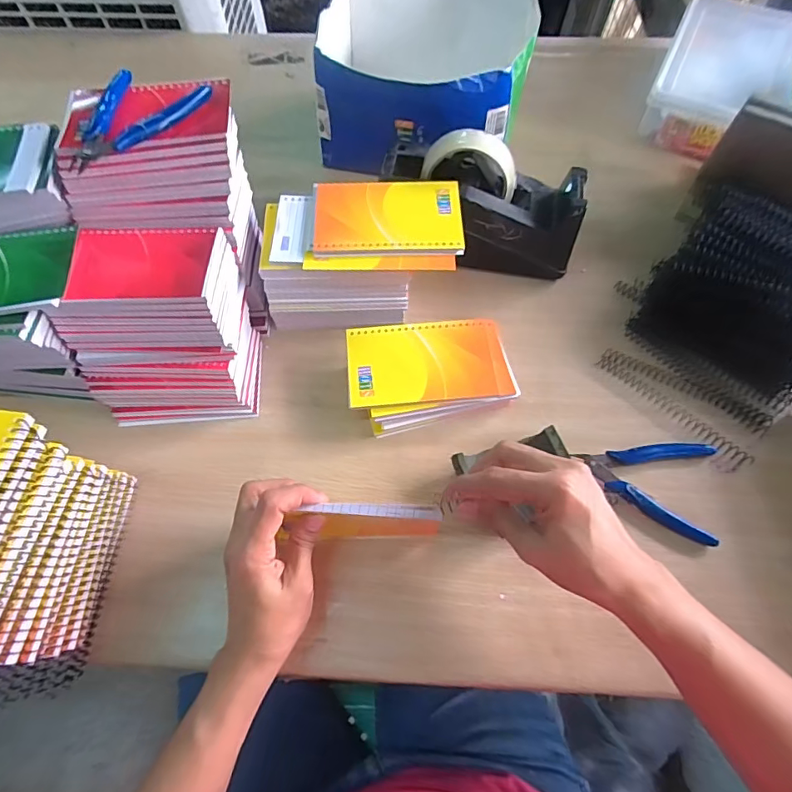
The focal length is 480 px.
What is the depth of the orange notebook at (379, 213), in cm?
42.6
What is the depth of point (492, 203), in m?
0.440
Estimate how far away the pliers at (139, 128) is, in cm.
37.7
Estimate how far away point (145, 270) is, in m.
0.369
